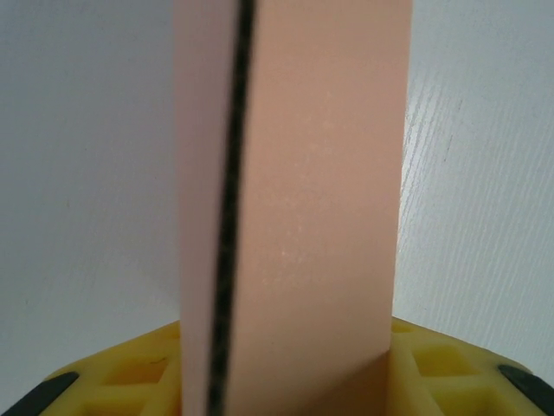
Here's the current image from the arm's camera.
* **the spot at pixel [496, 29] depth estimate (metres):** 0.177
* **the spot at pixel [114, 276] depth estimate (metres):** 0.154
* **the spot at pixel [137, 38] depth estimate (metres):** 0.148
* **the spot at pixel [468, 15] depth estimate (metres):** 0.174
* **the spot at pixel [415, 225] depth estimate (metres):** 0.178
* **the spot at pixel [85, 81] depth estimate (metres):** 0.146
